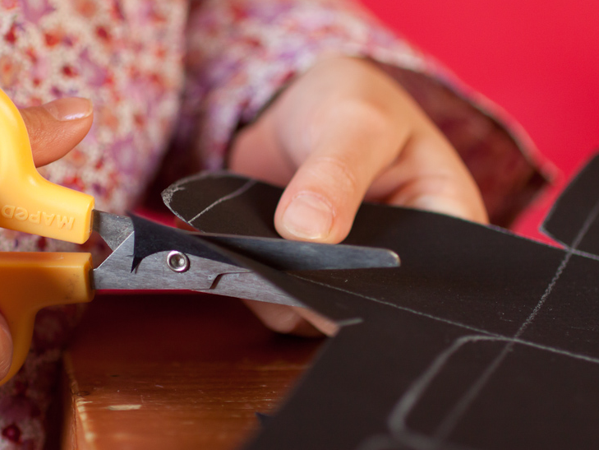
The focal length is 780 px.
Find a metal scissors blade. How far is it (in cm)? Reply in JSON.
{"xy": [213, 259], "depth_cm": 17.8}
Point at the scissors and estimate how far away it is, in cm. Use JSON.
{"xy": [77, 222], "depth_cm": 17.9}
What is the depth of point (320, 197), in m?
0.197
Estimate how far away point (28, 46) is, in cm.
23.8
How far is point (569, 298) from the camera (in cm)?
19.0
